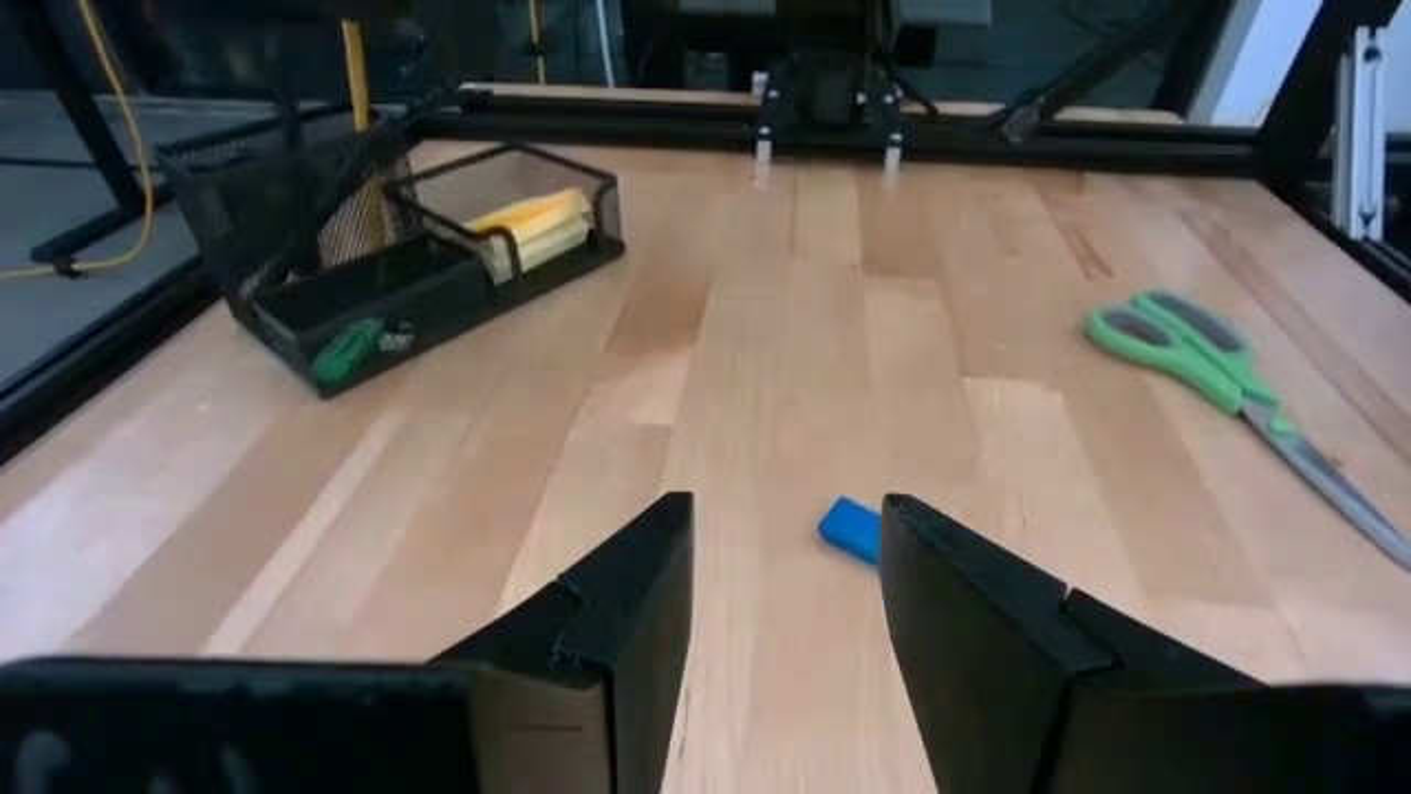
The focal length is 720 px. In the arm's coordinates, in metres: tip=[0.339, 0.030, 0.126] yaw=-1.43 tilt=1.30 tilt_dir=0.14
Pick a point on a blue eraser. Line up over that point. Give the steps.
Blue eraser: at (849, 528)
Spot straight below the gripper: below the picture
Error right in the picture ≈ 0.045 m
Error up in the picture ≈ 0.121 m
Picture right, in the arm's axes = (cos(yaw), sin(yaw)) = (cos(-1.43), sin(-1.43)) = (0.140, -0.990)
Picture up, in the arm's axes = (-sin(yaw), cos(yaw)) = (0.990, 0.140)
Move = error right × picture right + error up × picture up = 0.045 × (0.140, -0.990) + 0.121 × (0.990, 0.140) = (0.126, -0.028) m
Target = tip + move = (0.339, 0.030) + (0.126, -0.028) = (0.465, 0.002) m
Distance to move = √(0.126² + (-0.028)²) = 0.129 m
Lined up to begin with (within 0.02 m)? 0.129 ≥ 0.02, so no
